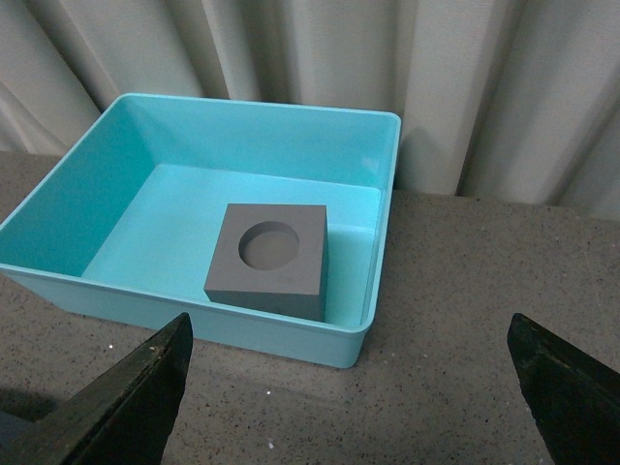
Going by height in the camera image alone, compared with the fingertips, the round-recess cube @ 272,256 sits higher.
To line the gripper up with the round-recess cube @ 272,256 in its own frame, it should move 1.6 inches to the left and 4.0 inches down.
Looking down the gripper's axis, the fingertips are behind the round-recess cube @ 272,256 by 7.5 inches.
